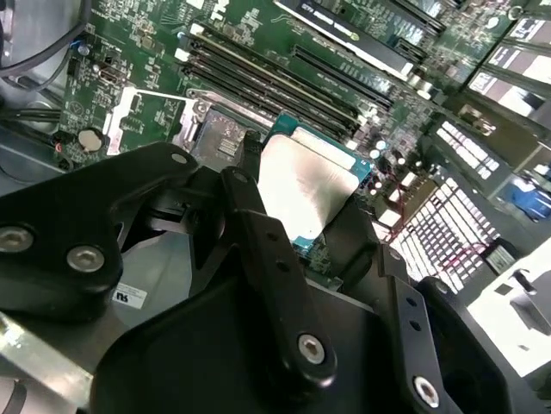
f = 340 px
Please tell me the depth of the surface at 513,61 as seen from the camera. That's 0.259 m.
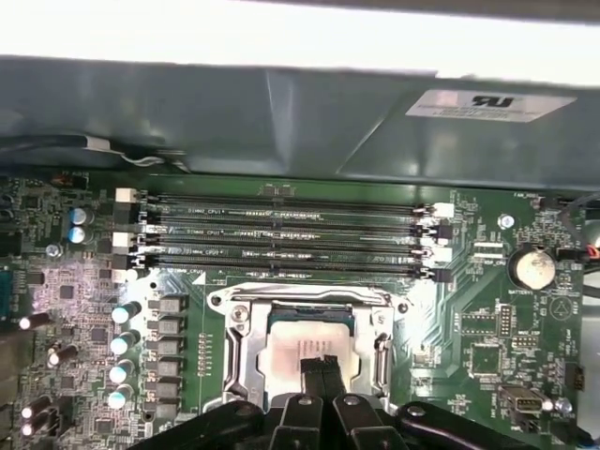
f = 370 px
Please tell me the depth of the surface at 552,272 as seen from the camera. That's 0.187 m.
